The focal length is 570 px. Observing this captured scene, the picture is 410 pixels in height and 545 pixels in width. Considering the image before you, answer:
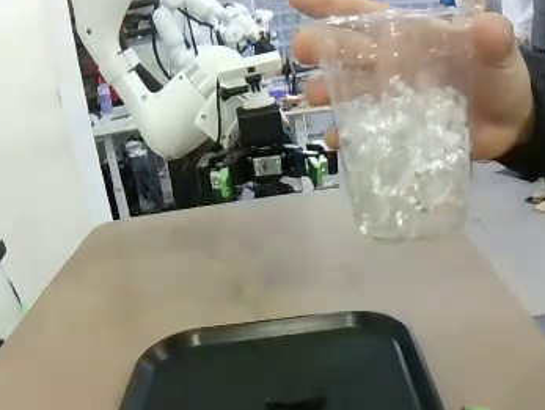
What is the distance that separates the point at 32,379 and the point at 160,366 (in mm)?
143

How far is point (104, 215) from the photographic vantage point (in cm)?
202.3

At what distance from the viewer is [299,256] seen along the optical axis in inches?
28.78

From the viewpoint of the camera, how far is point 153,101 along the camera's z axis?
2.410 ft

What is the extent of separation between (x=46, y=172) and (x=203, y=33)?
1.505 meters

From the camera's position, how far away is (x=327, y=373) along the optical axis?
0.483 meters

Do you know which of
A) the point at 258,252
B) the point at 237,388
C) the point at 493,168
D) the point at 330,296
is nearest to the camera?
the point at 237,388

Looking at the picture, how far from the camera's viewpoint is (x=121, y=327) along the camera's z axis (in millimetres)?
610

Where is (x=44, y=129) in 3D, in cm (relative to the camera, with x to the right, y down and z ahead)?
(-74.9, -25.9, 174.6)

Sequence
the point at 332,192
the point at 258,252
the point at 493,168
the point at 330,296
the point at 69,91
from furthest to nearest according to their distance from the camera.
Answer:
the point at 493,168 > the point at 69,91 > the point at 332,192 > the point at 258,252 > the point at 330,296

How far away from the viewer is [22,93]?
169.9cm

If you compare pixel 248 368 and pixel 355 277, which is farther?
pixel 355 277

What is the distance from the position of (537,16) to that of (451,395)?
9.526 ft

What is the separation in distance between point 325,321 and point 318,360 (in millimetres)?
58

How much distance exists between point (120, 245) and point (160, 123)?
233 millimetres

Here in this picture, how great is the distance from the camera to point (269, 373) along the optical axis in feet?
1.622

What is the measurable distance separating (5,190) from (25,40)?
20.70 inches

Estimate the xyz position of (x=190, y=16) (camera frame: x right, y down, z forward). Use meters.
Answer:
(-0.429, -1.007, 2.861)

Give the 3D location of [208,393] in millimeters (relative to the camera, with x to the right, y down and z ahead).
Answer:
(-57, 167, 476)

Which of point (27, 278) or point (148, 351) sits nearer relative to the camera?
point (148, 351)

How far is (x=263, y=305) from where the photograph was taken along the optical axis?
61.6cm

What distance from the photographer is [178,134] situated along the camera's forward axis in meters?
0.728

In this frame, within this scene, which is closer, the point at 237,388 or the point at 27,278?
the point at 237,388
